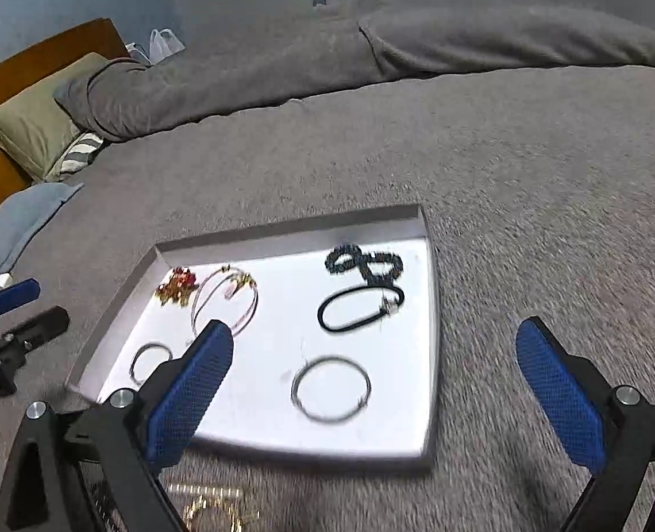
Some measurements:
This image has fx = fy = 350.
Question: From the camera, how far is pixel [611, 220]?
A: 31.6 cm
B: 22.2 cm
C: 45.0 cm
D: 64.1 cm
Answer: B

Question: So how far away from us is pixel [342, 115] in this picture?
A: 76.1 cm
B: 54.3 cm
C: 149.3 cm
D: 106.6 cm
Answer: B

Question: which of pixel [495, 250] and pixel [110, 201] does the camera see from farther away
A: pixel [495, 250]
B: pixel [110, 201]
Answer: B

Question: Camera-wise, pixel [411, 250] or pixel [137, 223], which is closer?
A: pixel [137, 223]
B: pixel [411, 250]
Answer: B

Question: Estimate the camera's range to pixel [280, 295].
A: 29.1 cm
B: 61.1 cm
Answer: A

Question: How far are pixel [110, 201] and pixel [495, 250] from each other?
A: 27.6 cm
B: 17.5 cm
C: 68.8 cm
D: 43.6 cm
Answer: C

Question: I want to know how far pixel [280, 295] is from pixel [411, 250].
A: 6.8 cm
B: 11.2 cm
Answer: B

